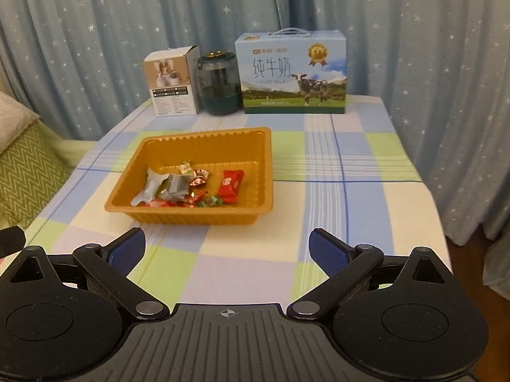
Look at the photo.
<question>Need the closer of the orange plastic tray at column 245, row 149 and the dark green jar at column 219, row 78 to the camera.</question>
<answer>orange plastic tray</answer>
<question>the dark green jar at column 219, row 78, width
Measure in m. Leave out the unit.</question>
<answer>0.112</answer>
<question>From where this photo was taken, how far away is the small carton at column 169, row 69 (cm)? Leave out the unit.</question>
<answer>68.6</answer>
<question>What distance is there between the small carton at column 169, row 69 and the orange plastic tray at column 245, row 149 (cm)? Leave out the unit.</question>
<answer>34.3</answer>
